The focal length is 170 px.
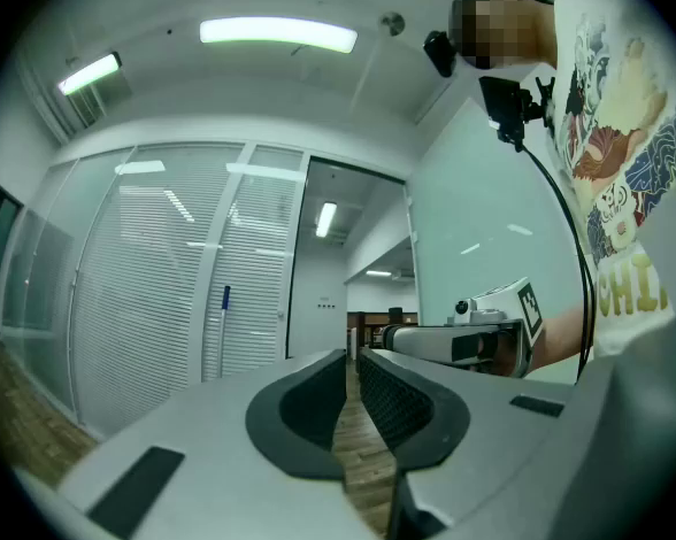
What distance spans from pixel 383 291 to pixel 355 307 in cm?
102.5

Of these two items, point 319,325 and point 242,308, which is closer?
point 242,308

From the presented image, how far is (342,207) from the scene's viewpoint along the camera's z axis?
12.615 ft

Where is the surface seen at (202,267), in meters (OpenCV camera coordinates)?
(-0.773, -0.011, 0.857)

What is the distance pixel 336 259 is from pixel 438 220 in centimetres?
430.4

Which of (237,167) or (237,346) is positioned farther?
(237,167)

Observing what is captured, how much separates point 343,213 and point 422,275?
3.202m

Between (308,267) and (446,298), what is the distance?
4.308 m

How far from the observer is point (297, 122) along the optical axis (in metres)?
1.306

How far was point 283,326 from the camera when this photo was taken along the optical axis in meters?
0.912

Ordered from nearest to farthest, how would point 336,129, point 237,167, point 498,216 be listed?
1. point 498,216
2. point 237,167
3. point 336,129

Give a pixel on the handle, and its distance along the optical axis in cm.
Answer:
(223, 331), 75.3 cm

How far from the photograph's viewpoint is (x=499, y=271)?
0.607 meters

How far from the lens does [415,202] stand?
4.221ft

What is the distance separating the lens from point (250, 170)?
108.7cm

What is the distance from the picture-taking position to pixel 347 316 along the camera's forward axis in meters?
4.936

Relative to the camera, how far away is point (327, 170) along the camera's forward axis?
119.88 inches

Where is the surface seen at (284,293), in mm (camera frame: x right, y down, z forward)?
(-302, 134, 958)
